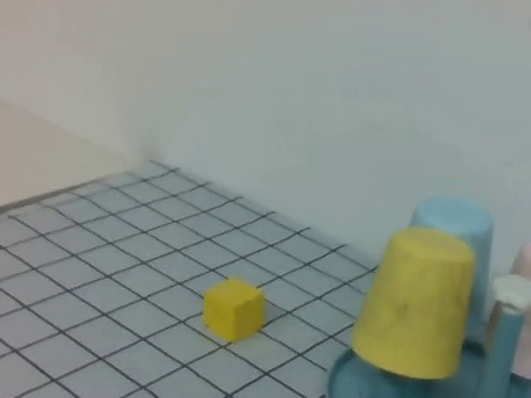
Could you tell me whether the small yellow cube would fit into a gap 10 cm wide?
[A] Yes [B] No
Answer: [A] Yes
